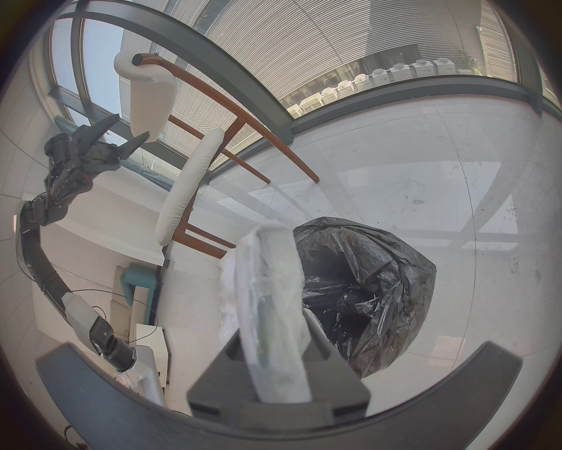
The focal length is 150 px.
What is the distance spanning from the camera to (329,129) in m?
0.704

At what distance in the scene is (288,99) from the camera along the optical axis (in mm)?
742

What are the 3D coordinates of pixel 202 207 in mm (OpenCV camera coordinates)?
(-896, -208, 1626)

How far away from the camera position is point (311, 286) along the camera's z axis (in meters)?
0.266

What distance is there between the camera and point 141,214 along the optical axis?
1.709 m

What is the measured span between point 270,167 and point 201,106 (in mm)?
715

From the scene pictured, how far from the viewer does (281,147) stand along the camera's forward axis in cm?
48.4

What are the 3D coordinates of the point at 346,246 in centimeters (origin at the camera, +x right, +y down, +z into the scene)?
(10.0, 3.2, 21.7)

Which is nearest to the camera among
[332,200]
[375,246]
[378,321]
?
[378,321]

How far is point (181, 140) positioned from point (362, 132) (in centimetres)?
174.1

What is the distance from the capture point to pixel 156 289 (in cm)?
183.8

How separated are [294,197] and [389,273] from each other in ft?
1.850

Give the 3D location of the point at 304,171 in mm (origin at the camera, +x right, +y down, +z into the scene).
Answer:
(96, -214, 578)

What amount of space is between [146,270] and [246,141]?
2.377 m

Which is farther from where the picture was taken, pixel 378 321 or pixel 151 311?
pixel 151 311

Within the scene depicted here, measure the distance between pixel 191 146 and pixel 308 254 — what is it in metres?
1.851

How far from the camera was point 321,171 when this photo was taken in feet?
2.079

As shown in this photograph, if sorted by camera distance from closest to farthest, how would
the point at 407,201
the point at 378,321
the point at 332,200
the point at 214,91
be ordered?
the point at 378,321, the point at 214,91, the point at 407,201, the point at 332,200

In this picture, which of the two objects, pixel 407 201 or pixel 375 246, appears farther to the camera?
pixel 407 201

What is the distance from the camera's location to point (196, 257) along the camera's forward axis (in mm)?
1221

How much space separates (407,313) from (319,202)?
0.501 metres

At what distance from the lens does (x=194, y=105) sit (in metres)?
0.844

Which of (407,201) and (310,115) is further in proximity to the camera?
(310,115)
